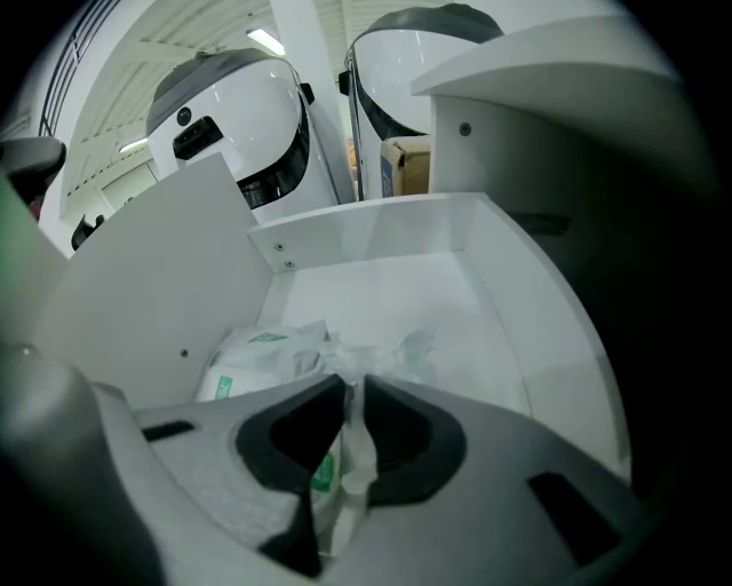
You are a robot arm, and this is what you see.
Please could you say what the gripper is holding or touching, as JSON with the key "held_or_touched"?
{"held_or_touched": "white plastic packaging"}

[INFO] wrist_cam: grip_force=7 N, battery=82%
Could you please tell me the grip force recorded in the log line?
7 N

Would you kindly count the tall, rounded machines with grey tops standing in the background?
There are two of them.

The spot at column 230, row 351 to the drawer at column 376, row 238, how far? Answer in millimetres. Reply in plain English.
Roughly 201 millimeters.

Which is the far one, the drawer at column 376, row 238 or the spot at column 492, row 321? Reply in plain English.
I think the drawer at column 376, row 238.

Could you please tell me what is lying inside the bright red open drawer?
The drawer is white, not red; plastic packaging is inside.

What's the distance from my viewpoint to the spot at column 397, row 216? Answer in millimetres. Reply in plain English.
Depth: 187 millimeters.

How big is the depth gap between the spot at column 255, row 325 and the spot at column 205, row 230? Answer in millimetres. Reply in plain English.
It's 73 millimeters farther away.

